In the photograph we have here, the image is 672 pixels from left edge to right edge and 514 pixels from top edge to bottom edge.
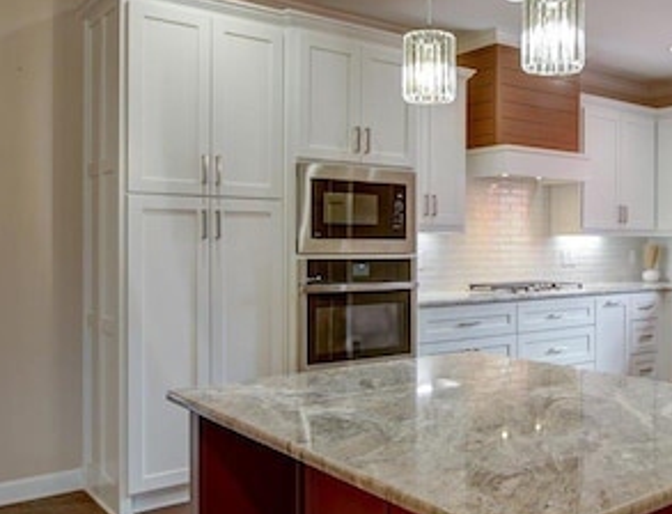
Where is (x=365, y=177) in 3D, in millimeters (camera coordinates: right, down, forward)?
(186, -442, 4293)

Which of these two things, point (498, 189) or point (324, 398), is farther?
point (498, 189)

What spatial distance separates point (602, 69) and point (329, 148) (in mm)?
2924

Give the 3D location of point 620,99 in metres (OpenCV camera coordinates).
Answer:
(2.46, -1.37, 6.24)

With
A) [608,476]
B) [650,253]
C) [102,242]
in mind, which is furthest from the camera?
[650,253]

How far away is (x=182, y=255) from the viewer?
12.7ft

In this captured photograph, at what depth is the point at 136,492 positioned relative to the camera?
3.78 meters

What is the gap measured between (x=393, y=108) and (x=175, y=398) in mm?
2595

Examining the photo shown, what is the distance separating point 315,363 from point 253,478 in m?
1.60

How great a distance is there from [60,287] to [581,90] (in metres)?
3.93

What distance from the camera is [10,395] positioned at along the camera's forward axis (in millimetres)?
4112

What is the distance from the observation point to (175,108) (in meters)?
3.84

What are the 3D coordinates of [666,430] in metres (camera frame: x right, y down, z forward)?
(0.77, 0.41, 1.65)

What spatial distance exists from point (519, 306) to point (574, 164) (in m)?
1.28

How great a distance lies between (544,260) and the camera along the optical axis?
594cm

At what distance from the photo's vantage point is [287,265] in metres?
4.12

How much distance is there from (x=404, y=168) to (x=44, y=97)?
1.88 meters

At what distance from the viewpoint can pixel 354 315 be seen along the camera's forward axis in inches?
167

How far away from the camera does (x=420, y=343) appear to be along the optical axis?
453 centimetres

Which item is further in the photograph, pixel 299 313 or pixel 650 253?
pixel 650 253

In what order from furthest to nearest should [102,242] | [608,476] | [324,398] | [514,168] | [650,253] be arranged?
[650,253]
[514,168]
[102,242]
[324,398]
[608,476]

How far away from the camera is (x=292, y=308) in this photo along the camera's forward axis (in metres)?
4.11
